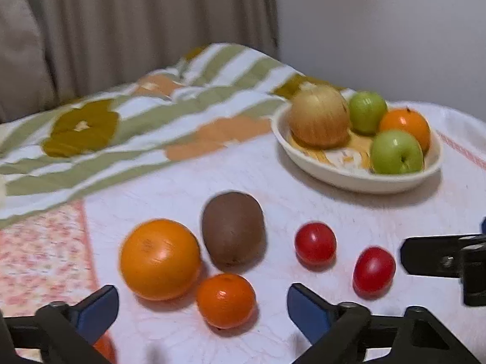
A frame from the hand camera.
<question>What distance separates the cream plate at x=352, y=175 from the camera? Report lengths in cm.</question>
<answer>24.5</answer>
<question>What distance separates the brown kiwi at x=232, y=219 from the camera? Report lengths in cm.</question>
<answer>23.0</answer>
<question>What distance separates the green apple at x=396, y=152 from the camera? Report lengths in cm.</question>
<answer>24.1</answer>
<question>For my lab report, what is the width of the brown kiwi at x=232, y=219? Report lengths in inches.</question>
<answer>1.9</answer>
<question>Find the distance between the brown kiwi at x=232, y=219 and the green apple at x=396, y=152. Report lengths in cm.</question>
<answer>16.5</answer>
